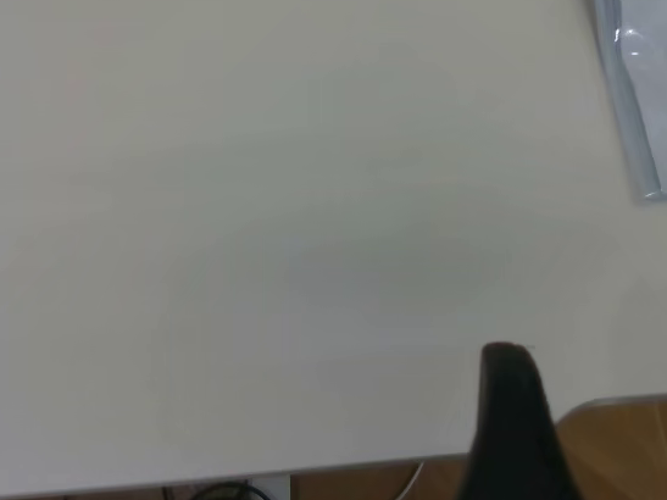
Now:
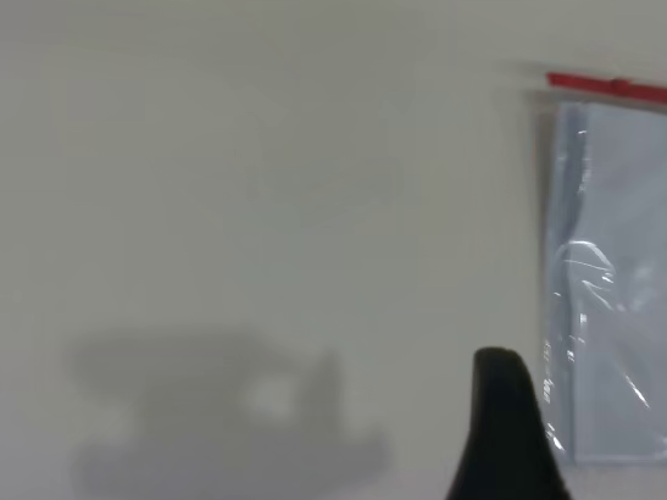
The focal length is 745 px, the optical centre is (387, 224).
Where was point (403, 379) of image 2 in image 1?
[499, 153]
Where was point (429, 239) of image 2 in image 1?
[500, 55]
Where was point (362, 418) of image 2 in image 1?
[472, 184]
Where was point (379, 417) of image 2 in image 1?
[486, 181]
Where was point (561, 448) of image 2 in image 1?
[648, 182]
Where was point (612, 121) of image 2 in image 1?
out of view
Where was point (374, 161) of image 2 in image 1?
[444, 12]
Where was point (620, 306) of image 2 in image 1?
out of view
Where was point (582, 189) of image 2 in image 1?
out of view
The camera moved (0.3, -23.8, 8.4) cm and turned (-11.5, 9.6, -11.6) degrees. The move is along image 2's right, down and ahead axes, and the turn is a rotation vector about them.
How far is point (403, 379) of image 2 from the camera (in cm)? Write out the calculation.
In image 1: (499, 153)
Lens distortion: small
Corrected for the turn = (499, 153) rotated by (11.5, -9.6, 11.6) degrees = (403, 12)
Parallax in y = 12 - 379 = -367 px
Pixels from centre = 12 - 224 = -212 px
Depth = (focal length * move down - pixels from centre * move ahead) / parallax = (745 * (-23.8) - (-212) * 8.4) / (-367) = (-17731 - (-1780.8)) / (-367) = -15950.2 / (-367) = 43.5 cm
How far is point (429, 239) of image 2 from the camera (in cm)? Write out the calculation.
In image 1: (500, 55)
Lens distortion: small
Corrected for the turn = (500, 55) rotated by (11.5, -9.6, 11.6) degrees = (427, -92)
Parallax in y = -92 - 239 = -331 px
Pixels from centre = -92 - 224 = -316 px
Depth = (focal length * move down - pixels from centre * move ahead) / parallax = (745 * (-23.8) - (-316) * 8.4) / (-331) = (-17731 - (-2654.4)) / (-331) = -15076.6 / (-331) = 45.5 cm
